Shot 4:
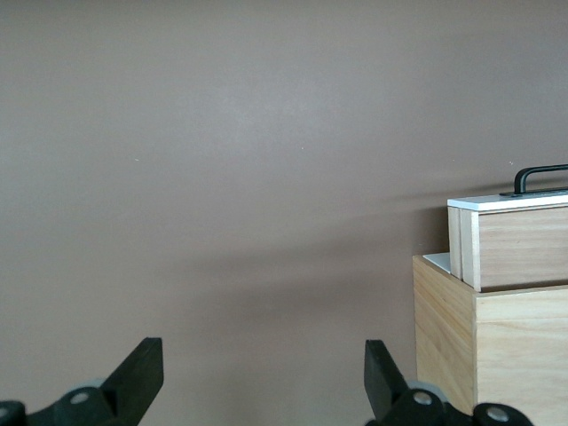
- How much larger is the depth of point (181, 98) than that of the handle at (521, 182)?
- 4.9 inches
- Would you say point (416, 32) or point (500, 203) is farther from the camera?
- point (416, 32)
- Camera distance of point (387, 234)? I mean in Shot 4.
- 23.6 inches
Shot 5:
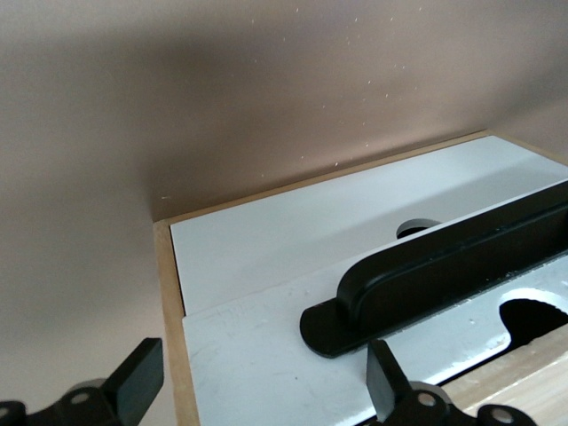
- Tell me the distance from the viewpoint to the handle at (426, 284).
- 7.2 inches
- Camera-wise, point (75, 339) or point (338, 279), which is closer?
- point (338, 279)
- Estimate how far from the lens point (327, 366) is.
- 6.7 inches
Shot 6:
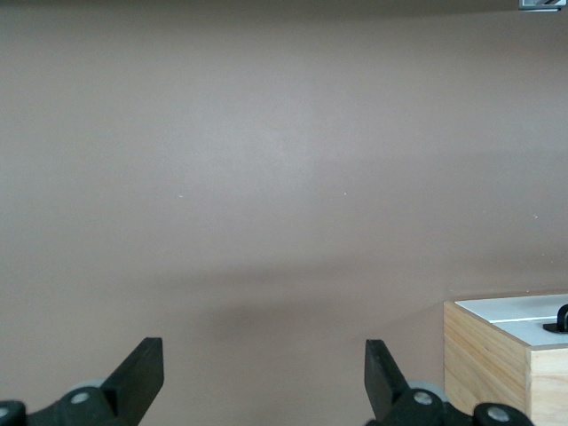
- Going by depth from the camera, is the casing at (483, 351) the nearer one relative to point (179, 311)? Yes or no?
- yes
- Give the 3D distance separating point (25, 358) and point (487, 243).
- 32.5 inches
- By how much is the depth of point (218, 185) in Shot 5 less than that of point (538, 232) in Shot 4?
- 6.8 inches
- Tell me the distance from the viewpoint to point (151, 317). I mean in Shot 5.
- 12.9 inches
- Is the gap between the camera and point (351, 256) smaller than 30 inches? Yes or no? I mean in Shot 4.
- yes
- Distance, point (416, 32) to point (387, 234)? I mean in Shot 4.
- 13.2 inches
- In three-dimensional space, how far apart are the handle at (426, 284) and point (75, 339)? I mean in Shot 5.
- 11.9 inches
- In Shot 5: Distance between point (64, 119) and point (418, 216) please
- 10.0 inches
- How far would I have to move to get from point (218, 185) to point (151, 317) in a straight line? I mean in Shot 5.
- 5.9 inches
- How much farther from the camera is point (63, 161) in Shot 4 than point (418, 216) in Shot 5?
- 12.2 inches
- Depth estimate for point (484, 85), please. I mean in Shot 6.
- 23.7 inches
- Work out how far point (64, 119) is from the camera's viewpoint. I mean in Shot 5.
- 8.5 inches
